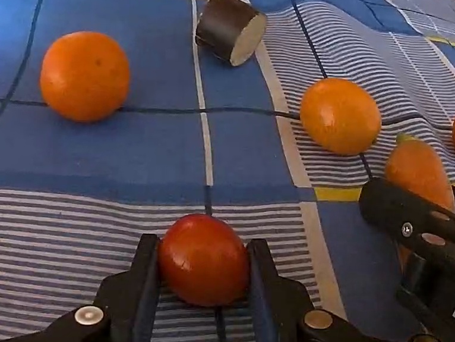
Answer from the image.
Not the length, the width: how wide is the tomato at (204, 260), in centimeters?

2.7 cm

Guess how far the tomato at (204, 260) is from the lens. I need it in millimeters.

103 mm

